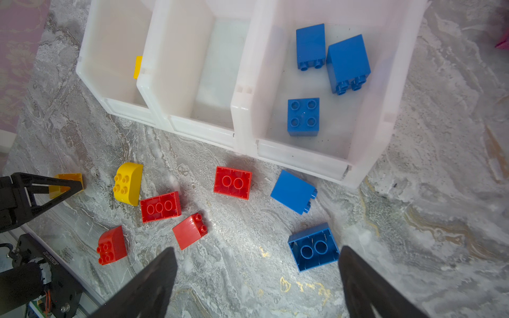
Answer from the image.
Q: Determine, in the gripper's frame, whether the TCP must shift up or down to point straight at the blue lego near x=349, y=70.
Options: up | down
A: up
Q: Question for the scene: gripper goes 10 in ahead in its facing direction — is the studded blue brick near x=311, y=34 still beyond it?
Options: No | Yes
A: No
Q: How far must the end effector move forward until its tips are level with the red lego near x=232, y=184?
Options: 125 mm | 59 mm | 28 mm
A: 125 mm
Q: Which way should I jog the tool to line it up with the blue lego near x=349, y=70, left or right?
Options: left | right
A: right
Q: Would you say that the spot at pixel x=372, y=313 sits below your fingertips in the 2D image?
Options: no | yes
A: yes
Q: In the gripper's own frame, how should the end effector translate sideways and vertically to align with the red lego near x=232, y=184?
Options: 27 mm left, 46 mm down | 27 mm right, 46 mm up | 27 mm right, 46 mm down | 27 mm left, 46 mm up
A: 27 mm left, 46 mm down
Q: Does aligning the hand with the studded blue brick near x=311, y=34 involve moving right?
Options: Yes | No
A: Yes
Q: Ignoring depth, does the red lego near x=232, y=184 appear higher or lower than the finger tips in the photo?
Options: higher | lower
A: higher
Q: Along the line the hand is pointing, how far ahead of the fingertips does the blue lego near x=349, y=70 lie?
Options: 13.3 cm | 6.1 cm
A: 13.3 cm
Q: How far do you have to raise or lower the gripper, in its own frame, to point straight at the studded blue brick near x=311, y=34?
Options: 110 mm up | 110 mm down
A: 110 mm up
